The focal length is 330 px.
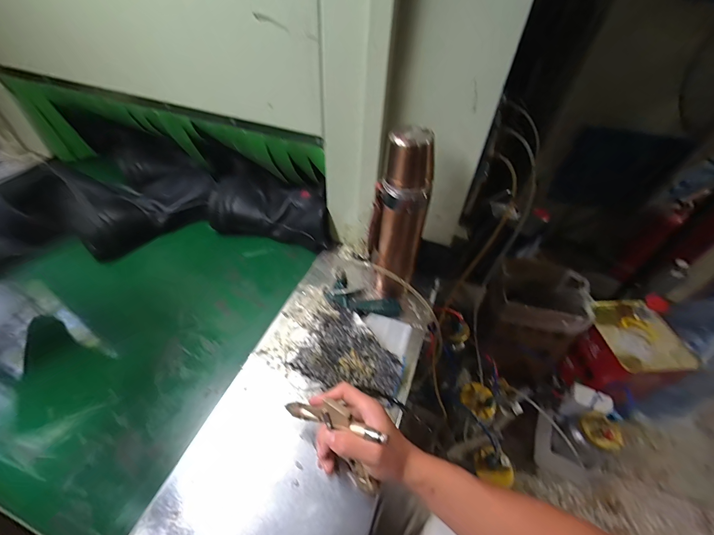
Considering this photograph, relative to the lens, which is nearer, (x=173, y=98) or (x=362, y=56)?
(x=362, y=56)

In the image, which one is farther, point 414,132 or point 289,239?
point 289,239

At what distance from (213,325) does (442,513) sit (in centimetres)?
42.2

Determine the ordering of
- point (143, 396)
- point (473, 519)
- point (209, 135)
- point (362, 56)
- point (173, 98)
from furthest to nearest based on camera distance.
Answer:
1. point (209, 135)
2. point (173, 98)
3. point (143, 396)
4. point (362, 56)
5. point (473, 519)

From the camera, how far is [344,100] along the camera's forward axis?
45.4 cm

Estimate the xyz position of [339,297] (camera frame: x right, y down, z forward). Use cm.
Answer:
(-3.0, 5.2, 56.1)

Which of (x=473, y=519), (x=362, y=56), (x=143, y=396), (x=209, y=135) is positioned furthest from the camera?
(x=209, y=135)

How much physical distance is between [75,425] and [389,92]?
603mm

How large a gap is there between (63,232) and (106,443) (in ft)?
0.884

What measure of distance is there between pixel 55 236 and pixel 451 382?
1.179 meters

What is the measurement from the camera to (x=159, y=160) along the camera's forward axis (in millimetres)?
766

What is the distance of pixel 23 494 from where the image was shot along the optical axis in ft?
1.296

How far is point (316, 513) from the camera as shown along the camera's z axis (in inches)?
14.53

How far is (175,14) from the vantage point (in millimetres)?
456

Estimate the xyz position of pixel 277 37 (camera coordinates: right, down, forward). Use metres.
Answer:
(-0.107, -0.310, 0.441)

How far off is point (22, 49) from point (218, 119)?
0.427 m

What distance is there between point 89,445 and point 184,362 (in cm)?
14.0

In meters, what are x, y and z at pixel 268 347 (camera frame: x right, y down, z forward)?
(-0.137, 0.123, 0.508)

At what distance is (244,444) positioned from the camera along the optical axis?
16.30 inches

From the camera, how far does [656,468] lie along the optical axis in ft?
3.402

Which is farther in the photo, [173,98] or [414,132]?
[173,98]

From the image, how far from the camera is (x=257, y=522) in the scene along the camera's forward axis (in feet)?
1.180

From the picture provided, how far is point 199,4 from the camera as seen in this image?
43.6 cm
